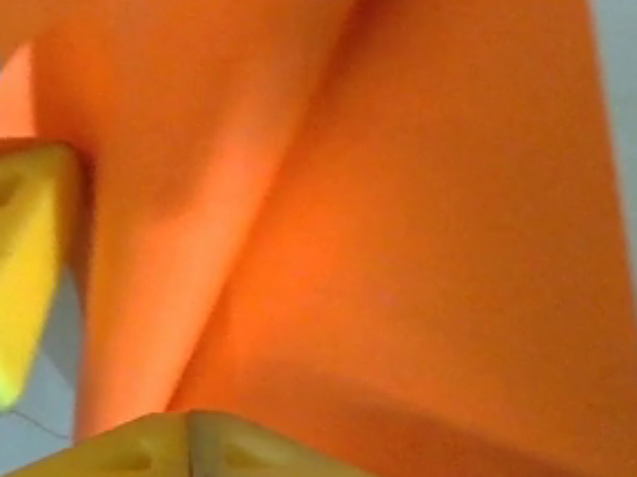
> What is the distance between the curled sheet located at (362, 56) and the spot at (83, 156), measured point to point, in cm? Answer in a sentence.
It's about 5.6 cm.
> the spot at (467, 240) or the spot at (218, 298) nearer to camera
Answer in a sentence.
The spot at (467, 240) is the nearer one.
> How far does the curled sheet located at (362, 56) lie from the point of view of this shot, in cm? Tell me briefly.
Somewhere near 9.3 cm.
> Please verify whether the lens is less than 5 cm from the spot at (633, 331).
No.
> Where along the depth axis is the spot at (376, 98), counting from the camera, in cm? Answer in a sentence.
Its depth is about 9.5 cm.
